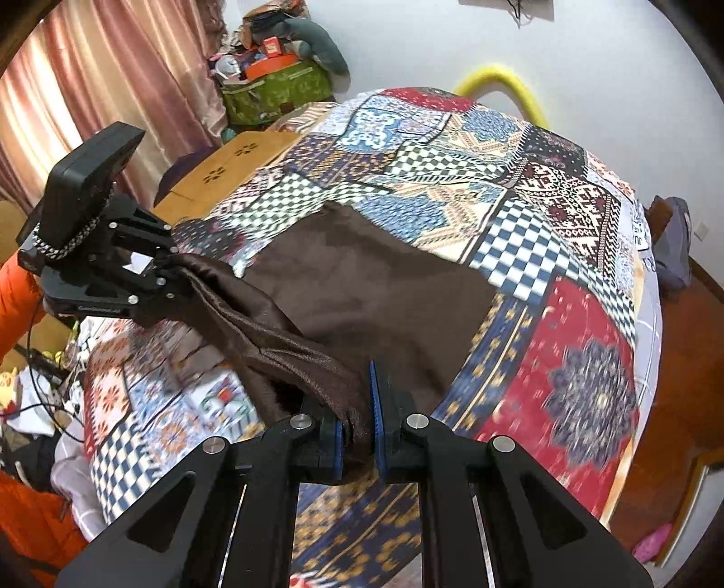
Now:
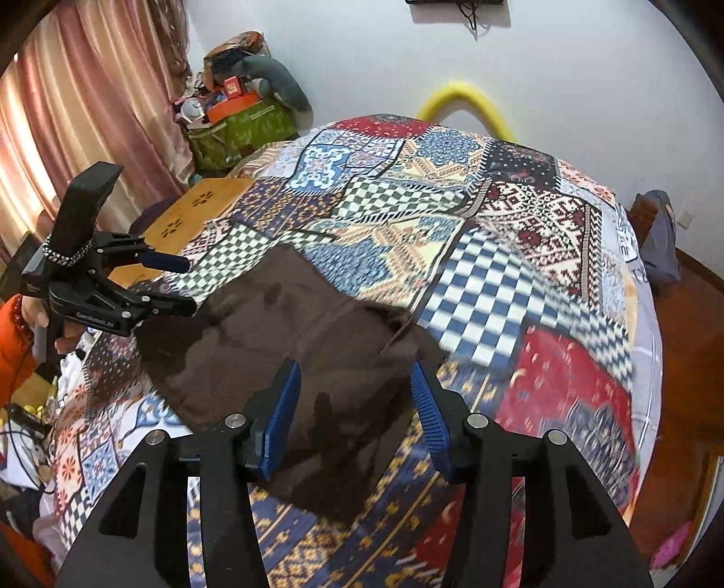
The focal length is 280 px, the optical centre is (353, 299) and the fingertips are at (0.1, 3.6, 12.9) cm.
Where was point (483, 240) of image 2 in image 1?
[523, 207]
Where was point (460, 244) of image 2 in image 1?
[504, 207]
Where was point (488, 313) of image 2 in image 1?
[526, 262]
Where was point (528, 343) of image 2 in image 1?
[556, 288]
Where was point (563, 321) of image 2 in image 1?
[583, 278]
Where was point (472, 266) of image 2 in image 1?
[514, 225]
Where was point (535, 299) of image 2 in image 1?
[562, 257]
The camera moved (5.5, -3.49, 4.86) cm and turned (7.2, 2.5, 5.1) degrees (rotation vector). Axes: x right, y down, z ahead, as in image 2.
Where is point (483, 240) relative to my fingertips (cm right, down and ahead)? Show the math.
Same point in image 1: (523, 207)
Lens distortion: too large to triangulate
Depth ≈ 27.3 cm
Right of the camera ≈ 14.0 cm
Down from the camera ≈ -6.4 cm
Offset = (right, down, depth) - fingertips = (14.0, -6.4, 27.3) - (0.1, 3.6, 12.9) = (13.9, -10.0, 14.4) cm
Between the fingers? no
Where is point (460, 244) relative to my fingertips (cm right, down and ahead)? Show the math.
Same point in image 1: (504, 207)
Lens distortion: too large to triangulate
Depth ≈ 27.0 cm
Right of the camera ≈ 11.0 cm
Down from the camera ≈ -5.7 cm
Offset = (right, down, depth) - fingertips = (11.0, -5.7, 27.0) - (0.1, 3.6, 12.9) = (10.9, -9.3, 14.1) cm
Between the fingers? no
